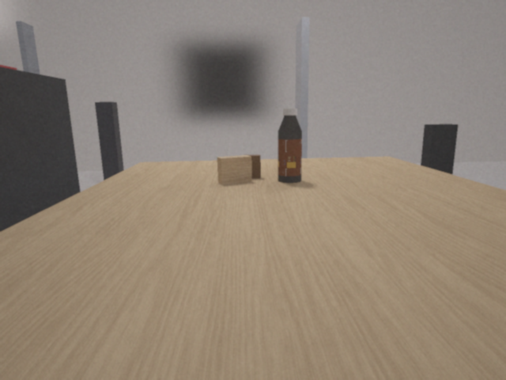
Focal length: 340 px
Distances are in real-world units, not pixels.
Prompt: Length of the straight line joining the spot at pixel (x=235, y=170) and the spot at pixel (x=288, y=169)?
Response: 11.4 cm

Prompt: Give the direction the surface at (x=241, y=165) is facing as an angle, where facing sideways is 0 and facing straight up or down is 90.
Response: 0 degrees

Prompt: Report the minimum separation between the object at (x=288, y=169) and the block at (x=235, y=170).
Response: 5.7 cm

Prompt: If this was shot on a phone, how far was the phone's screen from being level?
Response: 77 degrees

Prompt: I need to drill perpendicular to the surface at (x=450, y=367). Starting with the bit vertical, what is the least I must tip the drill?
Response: 0 degrees

